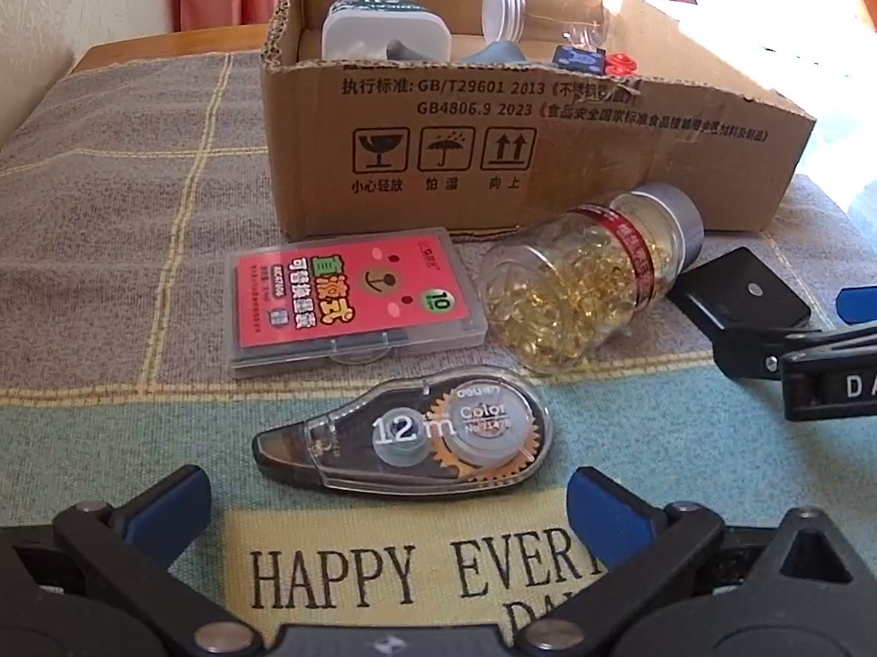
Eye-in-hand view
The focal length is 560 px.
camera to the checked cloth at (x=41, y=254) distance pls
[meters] 0.207 m
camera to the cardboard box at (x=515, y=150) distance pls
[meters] 0.199 m
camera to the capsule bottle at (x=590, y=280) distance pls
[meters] 0.167 m
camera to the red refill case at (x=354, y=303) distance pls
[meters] 0.191 m
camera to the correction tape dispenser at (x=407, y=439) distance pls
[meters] 0.158 m
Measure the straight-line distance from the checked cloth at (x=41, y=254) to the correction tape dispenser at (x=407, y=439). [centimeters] 17.5 cm
